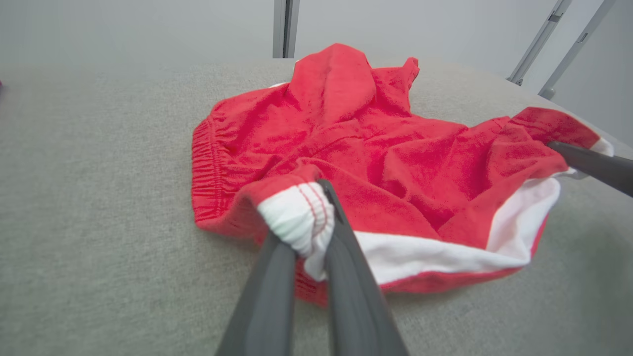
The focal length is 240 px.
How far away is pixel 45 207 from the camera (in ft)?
0.423

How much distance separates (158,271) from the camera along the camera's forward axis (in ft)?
0.393

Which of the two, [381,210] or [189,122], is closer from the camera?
[381,210]

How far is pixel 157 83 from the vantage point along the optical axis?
23.3cm

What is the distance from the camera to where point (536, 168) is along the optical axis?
163 mm

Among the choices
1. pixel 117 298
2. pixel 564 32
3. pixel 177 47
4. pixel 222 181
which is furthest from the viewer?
pixel 564 32

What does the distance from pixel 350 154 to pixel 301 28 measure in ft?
2.034

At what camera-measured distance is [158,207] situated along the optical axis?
0.141 m

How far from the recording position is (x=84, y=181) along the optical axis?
0.470ft

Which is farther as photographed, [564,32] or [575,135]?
[564,32]

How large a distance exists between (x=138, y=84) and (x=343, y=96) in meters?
0.197

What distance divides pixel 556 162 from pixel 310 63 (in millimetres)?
233

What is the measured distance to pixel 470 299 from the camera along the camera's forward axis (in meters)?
0.142

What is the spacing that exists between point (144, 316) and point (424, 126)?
240 mm

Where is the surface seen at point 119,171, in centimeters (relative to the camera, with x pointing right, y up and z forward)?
(-12.7, 0.0, 15.2)

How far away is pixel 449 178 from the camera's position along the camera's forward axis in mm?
195

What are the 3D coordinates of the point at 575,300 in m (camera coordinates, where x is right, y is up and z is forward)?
(0.172, -0.085, 0.150)

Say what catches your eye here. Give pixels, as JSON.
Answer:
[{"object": "white band", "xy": [296, 223]}]
